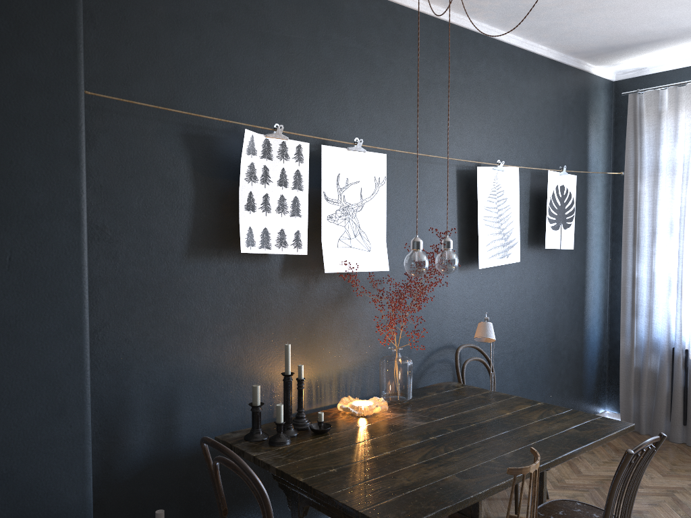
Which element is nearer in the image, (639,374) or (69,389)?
(69,389)

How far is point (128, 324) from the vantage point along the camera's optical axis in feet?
8.23

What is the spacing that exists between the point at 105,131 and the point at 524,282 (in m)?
3.09

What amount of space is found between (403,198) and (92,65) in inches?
71.6

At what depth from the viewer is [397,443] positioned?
8.37 feet

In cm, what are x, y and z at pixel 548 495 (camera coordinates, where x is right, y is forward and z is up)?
(127, 372, -141)

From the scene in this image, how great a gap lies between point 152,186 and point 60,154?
542 millimetres

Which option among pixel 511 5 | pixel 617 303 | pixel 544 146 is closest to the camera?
pixel 511 5

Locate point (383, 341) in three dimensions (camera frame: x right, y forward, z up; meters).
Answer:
(0.20, 3.18, -0.39)

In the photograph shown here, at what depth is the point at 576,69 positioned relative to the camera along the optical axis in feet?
15.5

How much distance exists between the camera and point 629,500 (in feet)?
8.03

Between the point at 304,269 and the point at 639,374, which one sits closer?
the point at 304,269

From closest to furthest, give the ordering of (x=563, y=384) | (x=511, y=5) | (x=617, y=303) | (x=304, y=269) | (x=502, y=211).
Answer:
(x=304, y=269), (x=511, y=5), (x=502, y=211), (x=563, y=384), (x=617, y=303)

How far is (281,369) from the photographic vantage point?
119 inches

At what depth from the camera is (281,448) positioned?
2.48 meters

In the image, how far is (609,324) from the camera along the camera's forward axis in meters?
5.23

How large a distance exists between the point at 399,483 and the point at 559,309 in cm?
303

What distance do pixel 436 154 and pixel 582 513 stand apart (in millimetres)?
2142

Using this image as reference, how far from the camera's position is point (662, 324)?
4.71 meters

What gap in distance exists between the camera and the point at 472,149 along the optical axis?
394cm

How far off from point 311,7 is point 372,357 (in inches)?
75.0

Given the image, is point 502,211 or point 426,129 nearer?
point 426,129

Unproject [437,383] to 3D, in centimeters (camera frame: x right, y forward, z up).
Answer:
(56, 361, -69)
